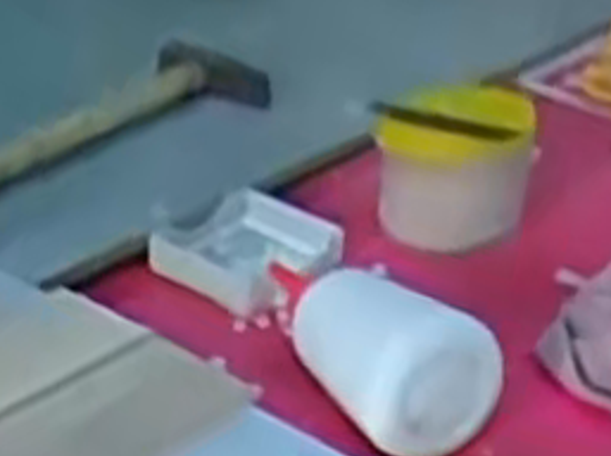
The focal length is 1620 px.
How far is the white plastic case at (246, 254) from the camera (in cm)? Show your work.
Edges: (148, 264), (344, 235)
Actual span ≈ 10.1 cm
Apparent span = √((344 - 148)² + (264 - 235)²) = 198 px
Depth = focal length × actual span / apparent span = 1620 × 10.1 / 198 = 82.6 cm
